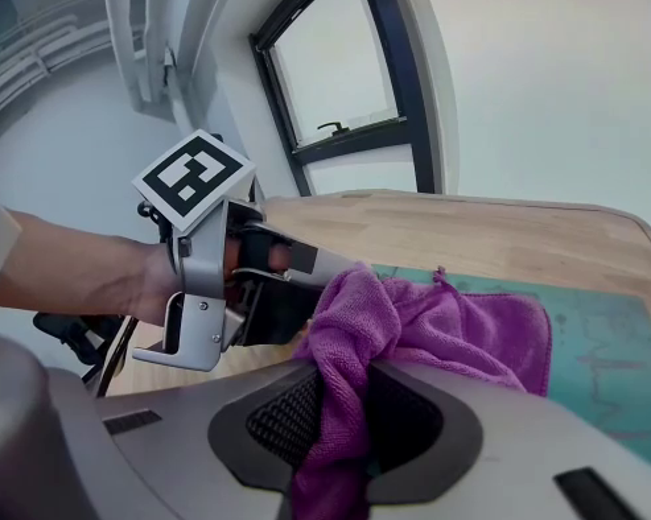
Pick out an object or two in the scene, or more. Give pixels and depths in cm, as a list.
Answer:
- cloth [342, 444]: 7.6 cm

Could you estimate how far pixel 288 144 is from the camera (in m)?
1.243

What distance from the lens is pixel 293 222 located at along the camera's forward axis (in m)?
0.538

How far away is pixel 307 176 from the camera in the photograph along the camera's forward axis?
133.5cm

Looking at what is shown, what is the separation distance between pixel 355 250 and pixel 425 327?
0.710 feet

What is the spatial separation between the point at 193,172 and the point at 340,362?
0.448ft

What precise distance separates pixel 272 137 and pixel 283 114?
16.7cm

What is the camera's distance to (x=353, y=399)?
0.268 feet

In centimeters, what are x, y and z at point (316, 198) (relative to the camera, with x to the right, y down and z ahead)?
(-3.5, -21.7, 69.3)

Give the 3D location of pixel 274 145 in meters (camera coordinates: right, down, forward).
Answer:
(-0.354, -0.748, 1.212)

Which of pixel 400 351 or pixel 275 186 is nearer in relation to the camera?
pixel 400 351

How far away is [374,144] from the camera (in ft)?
2.629

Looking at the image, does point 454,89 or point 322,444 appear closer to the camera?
point 322,444

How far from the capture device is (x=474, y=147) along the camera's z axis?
21.23 inches

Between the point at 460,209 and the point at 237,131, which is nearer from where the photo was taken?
the point at 460,209

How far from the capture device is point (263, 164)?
47.68 inches

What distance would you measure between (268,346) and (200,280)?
0.123m

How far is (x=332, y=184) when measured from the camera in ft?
3.958
